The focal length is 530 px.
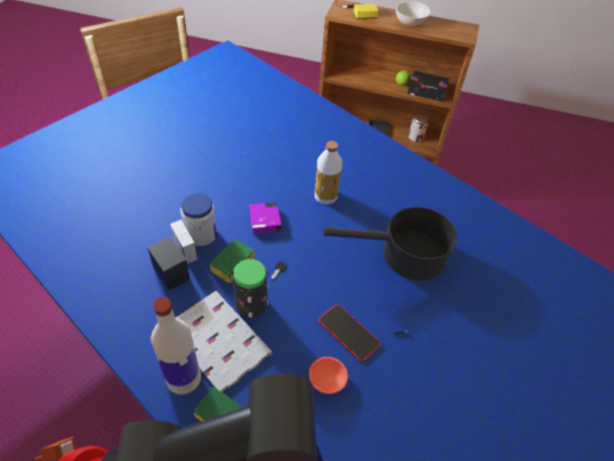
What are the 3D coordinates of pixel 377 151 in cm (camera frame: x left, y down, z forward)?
(-21.9, -24.8, 165.6)

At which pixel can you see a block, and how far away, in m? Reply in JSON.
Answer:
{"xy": [169, 263], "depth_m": 1.238}

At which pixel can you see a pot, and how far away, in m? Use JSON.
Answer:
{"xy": [412, 237], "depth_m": 1.433}

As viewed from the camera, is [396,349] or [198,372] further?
[396,349]

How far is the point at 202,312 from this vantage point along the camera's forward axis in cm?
124.2

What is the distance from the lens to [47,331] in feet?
6.949

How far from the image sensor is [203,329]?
1.213 meters

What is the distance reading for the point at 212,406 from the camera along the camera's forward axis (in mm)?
1078

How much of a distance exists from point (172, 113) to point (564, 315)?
129.1 cm

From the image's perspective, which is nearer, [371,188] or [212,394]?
[212,394]

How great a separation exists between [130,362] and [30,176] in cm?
70.5

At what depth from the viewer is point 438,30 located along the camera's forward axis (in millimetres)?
2081

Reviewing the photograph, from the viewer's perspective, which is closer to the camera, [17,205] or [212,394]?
[212,394]

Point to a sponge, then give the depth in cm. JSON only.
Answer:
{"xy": [229, 259], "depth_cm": 131.5}

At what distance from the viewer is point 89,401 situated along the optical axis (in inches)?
76.70

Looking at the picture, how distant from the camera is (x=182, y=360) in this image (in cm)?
101.3

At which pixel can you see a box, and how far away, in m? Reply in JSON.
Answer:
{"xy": [265, 218], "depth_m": 1.418}

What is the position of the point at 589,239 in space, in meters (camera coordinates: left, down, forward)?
(-1.359, 0.041, 2.596)

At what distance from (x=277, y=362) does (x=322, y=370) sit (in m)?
0.101

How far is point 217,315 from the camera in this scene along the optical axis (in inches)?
48.75

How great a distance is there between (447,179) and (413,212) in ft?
0.861
